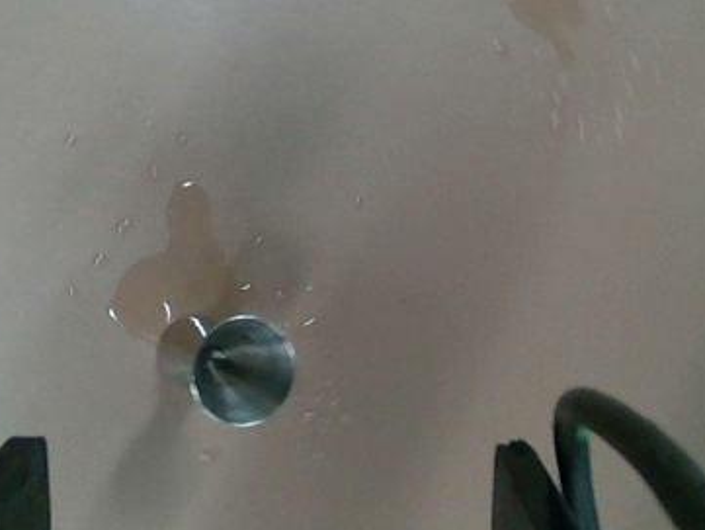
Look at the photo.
(1) So how far away from us is the point at (438,272) in this picture?
Solution: 511 mm
(2) Is the point at (649,194) nearer to the point the photo was taken from than the point at (399,321)? True or false?
Solution: false
(3) Between the point at (16,278) and the point at (30,372), how far is it?
Solution: 52 mm
(4) What's the z-distance of the point at (30,372) from the camera?
Solution: 411 mm
(5) Looking at this photo, what's the depth of the point at (207,425)?
Solution: 449 mm
(6) distance from camera to the point at (16,278)?
Solution: 409 mm
(7) For this image, is the point at (221,190) less than 800 mm away from the camera? True or false?
Solution: true
(8) Roughly how far is the point at (221,190) from the point at (649,194) in the actual scene?
Solution: 333 mm
